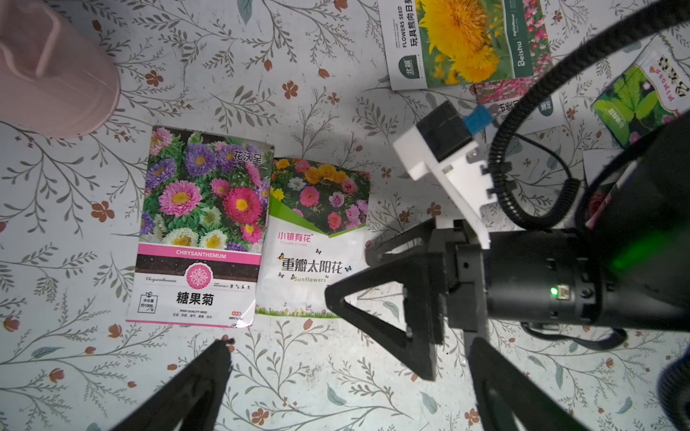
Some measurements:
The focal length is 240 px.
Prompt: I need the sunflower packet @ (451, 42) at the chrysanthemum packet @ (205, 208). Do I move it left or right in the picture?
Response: left

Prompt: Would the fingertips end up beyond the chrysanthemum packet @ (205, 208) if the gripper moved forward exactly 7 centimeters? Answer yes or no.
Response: no

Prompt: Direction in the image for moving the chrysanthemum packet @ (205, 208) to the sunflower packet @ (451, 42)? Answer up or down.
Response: up

